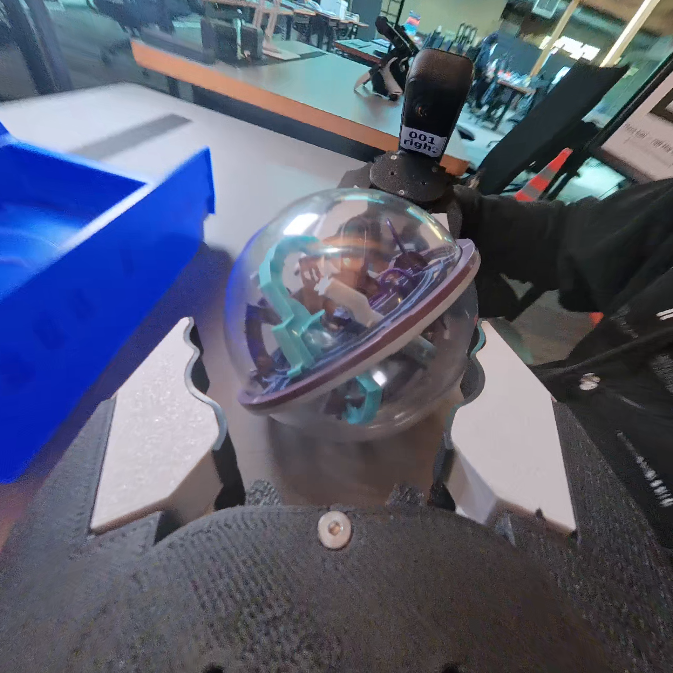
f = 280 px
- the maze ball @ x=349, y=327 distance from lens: 12.1 cm.
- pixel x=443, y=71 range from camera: 19.1 cm.
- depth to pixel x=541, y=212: 37.0 cm.
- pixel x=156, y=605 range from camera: 4.2 cm.
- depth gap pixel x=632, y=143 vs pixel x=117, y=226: 38.1 cm.
